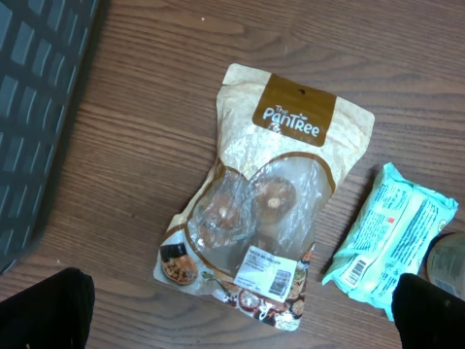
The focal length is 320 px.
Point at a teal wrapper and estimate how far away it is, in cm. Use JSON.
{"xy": [406, 213], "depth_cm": 28.3}
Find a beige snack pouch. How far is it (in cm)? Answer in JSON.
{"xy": [293, 131], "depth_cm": 28.5}
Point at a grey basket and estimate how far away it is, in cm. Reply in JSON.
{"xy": [11, 50], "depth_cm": 19.3}
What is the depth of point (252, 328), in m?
0.309
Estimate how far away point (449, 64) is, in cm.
31.9
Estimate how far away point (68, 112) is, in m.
0.292
